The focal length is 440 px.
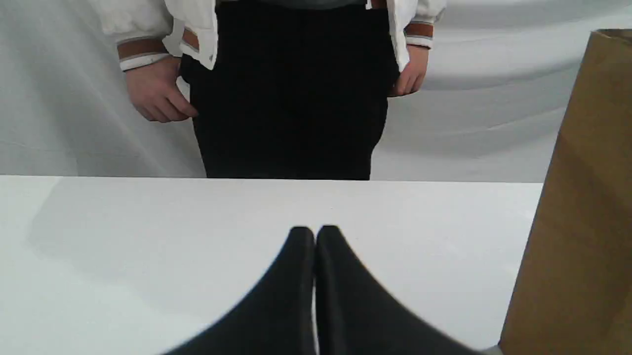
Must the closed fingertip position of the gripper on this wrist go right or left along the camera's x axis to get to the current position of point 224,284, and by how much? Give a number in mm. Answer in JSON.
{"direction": "left", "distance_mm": 91}

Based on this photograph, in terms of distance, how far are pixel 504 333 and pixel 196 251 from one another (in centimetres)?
33.1

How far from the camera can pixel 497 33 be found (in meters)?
1.147

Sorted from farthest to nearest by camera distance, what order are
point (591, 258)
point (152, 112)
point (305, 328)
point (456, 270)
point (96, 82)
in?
point (96, 82) → point (152, 112) → point (456, 270) → point (591, 258) → point (305, 328)

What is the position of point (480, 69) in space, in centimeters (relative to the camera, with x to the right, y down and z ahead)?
(44.9, -21.7, 118.5)

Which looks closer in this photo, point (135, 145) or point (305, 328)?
point (305, 328)

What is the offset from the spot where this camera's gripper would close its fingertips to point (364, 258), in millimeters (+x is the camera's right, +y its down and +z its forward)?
(59, 93, 388)

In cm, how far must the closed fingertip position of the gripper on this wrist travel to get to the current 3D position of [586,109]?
24.4

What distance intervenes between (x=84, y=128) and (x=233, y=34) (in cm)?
62.2

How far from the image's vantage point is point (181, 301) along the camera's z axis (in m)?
0.441

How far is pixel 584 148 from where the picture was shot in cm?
28.7

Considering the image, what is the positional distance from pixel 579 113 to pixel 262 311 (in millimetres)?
285

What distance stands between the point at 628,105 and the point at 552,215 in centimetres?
9.0

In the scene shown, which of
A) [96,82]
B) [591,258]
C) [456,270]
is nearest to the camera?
[591,258]

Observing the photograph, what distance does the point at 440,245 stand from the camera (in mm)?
535

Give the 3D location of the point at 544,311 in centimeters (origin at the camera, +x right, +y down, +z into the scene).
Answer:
(17.1, 11.7, 32.7)

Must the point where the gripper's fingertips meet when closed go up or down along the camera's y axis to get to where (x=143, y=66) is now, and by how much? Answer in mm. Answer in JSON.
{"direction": "up", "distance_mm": 153}

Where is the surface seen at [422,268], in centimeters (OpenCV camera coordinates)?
(12.3, 12.9, 49.2)

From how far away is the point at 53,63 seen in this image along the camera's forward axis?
1027 millimetres

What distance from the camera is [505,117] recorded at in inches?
49.51

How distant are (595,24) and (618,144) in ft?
3.663

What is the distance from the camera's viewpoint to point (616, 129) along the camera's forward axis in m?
0.268

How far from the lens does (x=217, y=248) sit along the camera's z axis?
525 millimetres

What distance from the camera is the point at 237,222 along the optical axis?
58.1 cm

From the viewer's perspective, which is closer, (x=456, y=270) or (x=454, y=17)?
(x=456, y=270)

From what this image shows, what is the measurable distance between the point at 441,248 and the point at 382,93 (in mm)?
328

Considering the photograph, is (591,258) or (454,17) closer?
(591,258)
